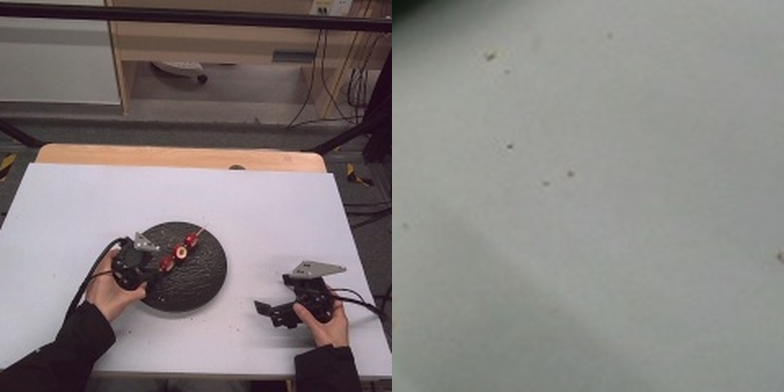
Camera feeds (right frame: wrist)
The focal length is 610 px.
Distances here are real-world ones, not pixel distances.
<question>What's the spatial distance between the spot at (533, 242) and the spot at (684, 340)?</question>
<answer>Approx. 3.5 cm</answer>
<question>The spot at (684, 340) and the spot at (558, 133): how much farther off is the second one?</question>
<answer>Approx. 2.6 cm</answer>
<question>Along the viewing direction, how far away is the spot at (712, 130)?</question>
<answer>Approx. 13.0 cm</answer>
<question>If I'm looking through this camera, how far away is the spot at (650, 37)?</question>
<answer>Approx. 14.6 cm</answer>
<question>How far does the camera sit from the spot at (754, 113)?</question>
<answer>Approx. 13.1 cm</answer>
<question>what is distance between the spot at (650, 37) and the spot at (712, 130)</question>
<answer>Approx. 3.1 cm</answer>
